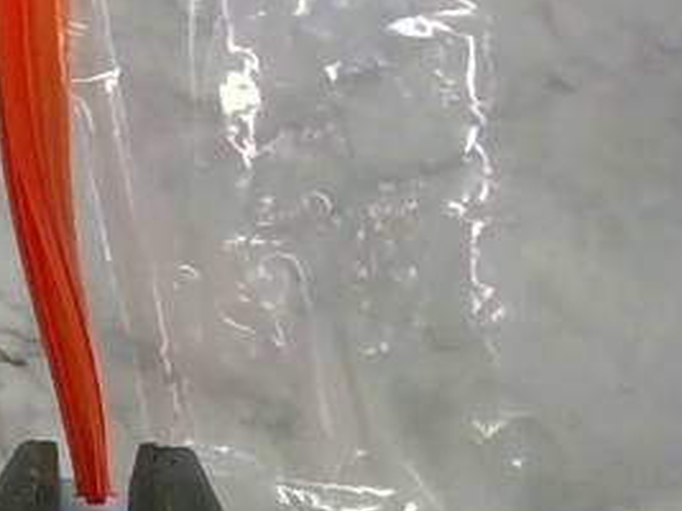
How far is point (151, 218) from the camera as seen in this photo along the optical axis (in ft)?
1.10

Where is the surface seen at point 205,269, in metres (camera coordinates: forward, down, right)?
(0.325, 0.004, -0.040)

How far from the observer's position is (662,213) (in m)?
0.28

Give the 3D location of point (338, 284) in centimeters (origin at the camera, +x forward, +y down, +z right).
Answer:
(30.9, 0.8, -0.2)

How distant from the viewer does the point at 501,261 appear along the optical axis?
29.4 cm

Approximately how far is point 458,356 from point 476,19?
90 mm

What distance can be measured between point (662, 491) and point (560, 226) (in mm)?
69

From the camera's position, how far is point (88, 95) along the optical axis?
0.35 m

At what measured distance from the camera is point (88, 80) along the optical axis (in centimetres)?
35.3

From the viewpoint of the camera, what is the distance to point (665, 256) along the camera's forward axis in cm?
28.0

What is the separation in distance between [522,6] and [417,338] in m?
0.09

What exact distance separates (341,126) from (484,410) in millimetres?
88

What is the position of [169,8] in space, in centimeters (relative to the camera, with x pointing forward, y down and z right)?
(34.5, -7.6, -5.4)

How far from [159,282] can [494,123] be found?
0.11 meters

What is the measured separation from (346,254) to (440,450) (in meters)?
0.06

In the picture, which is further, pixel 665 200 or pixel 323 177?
pixel 323 177

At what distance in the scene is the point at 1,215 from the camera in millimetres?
357

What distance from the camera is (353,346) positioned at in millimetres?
304

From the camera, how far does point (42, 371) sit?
0.34 m

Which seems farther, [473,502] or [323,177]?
[323,177]
